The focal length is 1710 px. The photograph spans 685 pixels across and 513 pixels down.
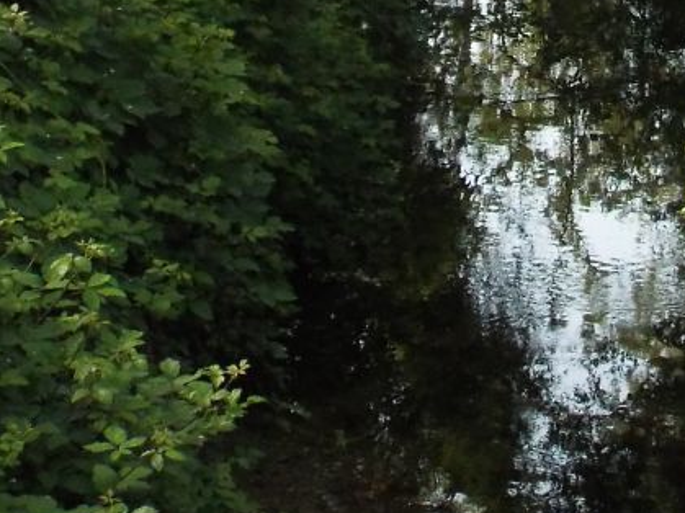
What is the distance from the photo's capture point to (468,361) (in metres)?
9.30

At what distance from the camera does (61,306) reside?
5.50 meters

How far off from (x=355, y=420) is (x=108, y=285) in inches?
131

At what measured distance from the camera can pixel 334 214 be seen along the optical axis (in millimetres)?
10025

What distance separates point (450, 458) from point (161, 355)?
6.19ft

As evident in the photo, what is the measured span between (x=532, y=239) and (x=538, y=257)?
0.29 metres

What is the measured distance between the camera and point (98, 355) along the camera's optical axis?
5281 millimetres

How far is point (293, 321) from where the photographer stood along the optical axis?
9445 millimetres

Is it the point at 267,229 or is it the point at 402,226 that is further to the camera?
the point at 402,226

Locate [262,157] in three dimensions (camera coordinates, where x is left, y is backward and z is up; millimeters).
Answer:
(364, -8060, 460)

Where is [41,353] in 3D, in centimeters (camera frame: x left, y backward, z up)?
(85, -509, -28)

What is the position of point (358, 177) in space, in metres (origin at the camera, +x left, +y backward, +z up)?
(-0.10, -10.30, 0.47)

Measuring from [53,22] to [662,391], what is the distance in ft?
12.3

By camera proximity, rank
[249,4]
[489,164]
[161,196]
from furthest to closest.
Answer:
[489,164], [249,4], [161,196]

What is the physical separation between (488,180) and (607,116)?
1527mm

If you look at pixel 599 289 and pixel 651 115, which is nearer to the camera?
pixel 599 289

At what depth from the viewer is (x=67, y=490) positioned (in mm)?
5033

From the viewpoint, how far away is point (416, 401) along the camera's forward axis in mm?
8892

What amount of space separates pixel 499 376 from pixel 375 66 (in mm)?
2405

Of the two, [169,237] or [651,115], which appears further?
[651,115]

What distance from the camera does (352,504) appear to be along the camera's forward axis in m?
7.89

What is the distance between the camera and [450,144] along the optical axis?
1232 centimetres

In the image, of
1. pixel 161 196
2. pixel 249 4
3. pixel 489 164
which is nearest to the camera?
pixel 161 196
